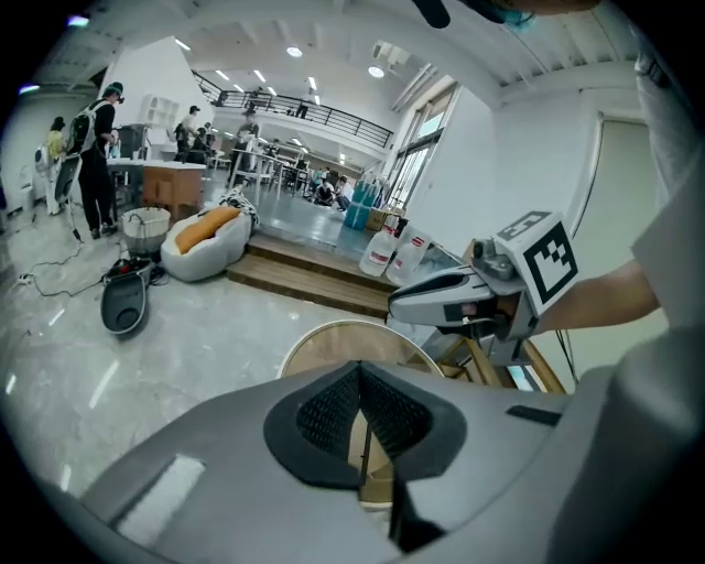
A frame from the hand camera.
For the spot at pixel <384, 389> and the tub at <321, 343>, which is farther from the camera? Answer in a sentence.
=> Of the pair the spot at pixel <384, 389> and the tub at <321, 343>, the one farther out is the tub at <321, 343>.
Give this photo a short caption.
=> Gripper's view of a busy open workspace
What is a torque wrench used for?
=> It is used to tighten a bolt or nut to a specific torque.
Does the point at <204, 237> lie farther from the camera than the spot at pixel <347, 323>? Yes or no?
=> Yes.
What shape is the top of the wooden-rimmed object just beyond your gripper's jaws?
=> It looks round.
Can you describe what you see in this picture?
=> A fisheye view from a gripper shows a bright, white-walled room with a shiny floor, wooden steps, a white beanbag-like seat with an orange cushion, several people in the background, and another hand-held gripper with a black-and-white marker on the right.
